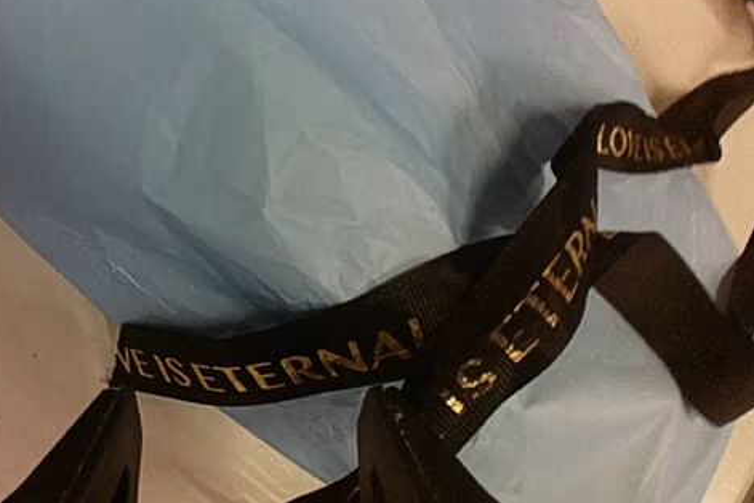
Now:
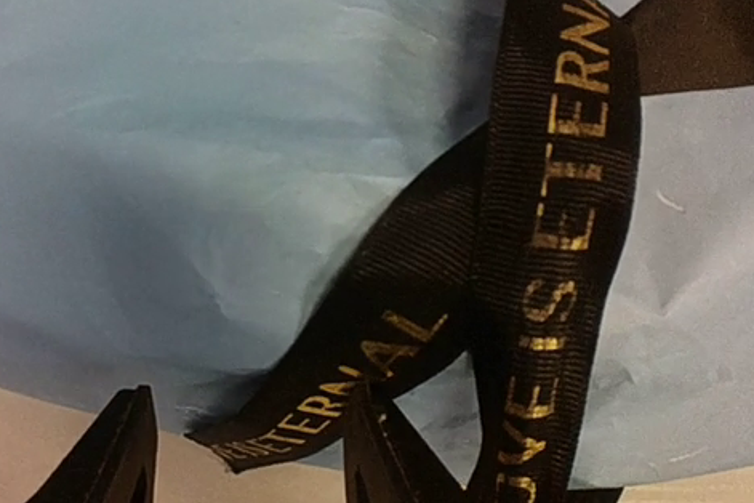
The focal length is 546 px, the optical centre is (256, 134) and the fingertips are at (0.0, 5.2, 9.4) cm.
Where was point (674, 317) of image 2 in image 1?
[527, 416]
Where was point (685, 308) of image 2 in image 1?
[536, 416]
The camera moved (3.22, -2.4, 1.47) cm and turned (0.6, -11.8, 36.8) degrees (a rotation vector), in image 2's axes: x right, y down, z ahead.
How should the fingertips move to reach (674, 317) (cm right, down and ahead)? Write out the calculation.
Match in image 1: (527, 416)
Lens distortion: too large to triangulate
Depth ≈ 7.8 cm
Right of the camera ≈ 7.9 cm
Down from the camera ≈ 3.5 cm
From the fingertips = (right, down, depth) − fingertips = (7.9, 3.5, 7.8) − (0.0, 5.2, 9.4) = (7.9, -1.7, -1.6) cm
Between the fingers? no
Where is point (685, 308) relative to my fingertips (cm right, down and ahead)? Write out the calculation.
Match in image 1: (536, 416)
Lens distortion: too large to triangulate
Depth ≈ 7.8 cm
Right of the camera ≈ 8.2 cm
Down from the camera ≈ 3.3 cm
From the fingertips = (right, down, depth) − fingertips = (8.2, 3.3, 7.8) − (0.0, 5.2, 9.4) = (8.2, -1.9, -1.6) cm
Between the fingers? no
